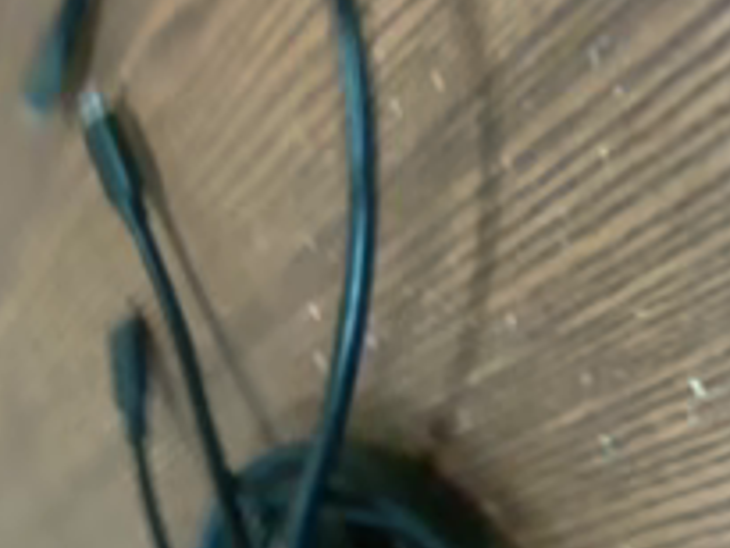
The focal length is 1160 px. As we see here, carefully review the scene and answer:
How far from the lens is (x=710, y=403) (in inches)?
6.57

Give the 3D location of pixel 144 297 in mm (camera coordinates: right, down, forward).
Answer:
(-59, 7, 313)

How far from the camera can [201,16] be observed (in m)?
0.261

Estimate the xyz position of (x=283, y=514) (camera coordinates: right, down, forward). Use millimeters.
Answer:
(-18, 55, 258)

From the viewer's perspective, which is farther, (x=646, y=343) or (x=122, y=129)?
(x=122, y=129)

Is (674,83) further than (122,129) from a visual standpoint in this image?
No

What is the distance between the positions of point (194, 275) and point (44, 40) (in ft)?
0.301

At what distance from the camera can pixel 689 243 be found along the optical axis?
0.165 meters

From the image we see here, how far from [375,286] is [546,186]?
5.2 cm

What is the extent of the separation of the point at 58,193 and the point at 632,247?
216 millimetres

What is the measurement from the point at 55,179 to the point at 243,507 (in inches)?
5.05

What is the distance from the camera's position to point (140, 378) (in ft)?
1.056

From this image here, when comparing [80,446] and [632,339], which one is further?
[80,446]

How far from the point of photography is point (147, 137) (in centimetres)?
29.2

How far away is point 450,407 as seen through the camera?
0.216m

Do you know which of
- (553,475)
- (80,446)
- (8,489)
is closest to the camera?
(553,475)

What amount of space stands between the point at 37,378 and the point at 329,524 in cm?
18.4

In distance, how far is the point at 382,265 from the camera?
225mm

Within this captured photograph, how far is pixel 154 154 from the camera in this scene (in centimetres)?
29.2

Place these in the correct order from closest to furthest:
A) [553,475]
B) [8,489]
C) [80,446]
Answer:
[553,475], [80,446], [8,489]

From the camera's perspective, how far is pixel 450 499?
8.69 inches

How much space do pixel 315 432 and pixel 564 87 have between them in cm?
10.5

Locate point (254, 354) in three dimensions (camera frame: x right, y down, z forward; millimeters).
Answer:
(-26, 19, 272)
